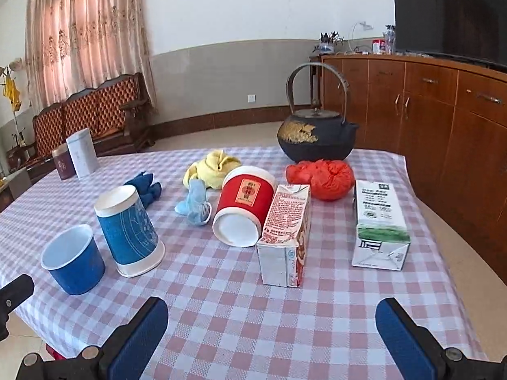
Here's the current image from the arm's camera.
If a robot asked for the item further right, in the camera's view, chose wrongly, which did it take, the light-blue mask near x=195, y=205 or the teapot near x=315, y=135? The light-blue mask
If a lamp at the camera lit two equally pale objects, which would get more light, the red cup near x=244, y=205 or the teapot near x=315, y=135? The red cup
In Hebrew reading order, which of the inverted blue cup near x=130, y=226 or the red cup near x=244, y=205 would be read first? The red cup
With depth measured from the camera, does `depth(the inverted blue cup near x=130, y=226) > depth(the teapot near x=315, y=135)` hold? No
